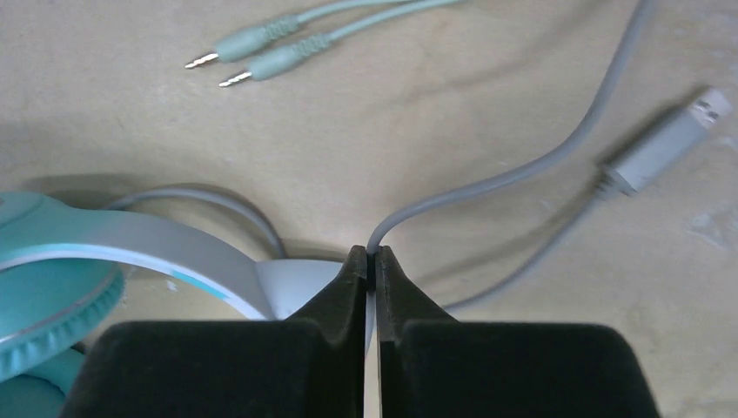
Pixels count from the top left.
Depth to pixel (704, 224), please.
16.9 cm
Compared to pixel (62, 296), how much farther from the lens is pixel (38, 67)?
2.1 cm
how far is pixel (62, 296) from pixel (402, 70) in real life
15.3 cm
